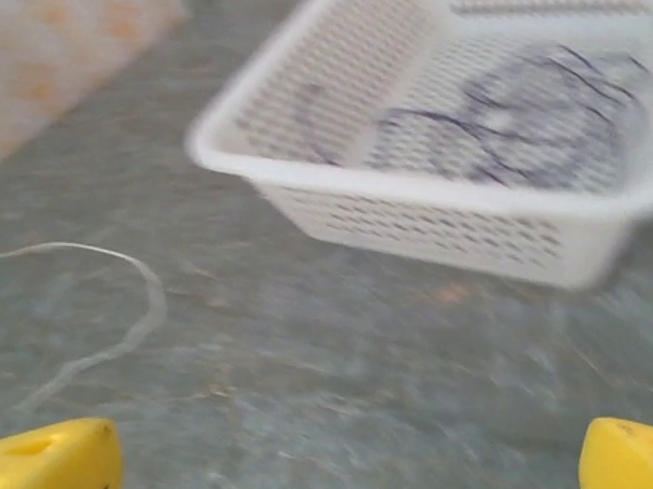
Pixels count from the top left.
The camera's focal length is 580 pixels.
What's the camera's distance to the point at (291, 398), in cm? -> 32.6
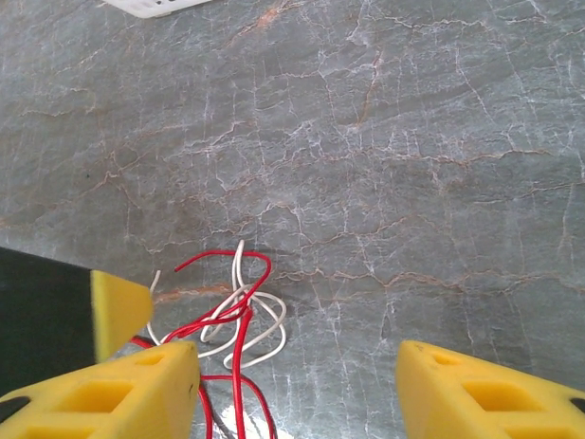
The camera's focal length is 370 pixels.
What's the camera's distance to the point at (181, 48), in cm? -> 25.7
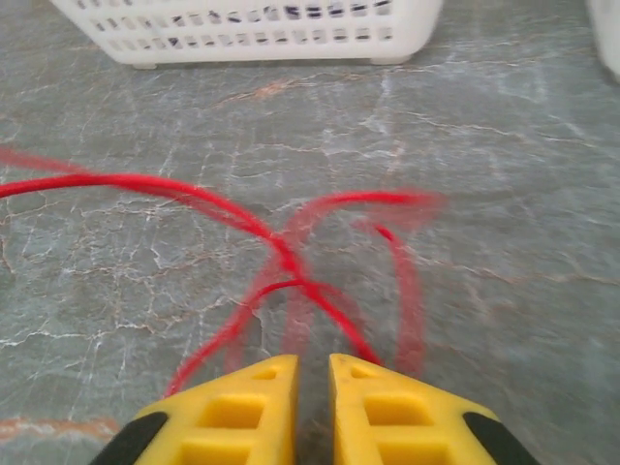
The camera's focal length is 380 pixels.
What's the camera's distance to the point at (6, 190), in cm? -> 19.0
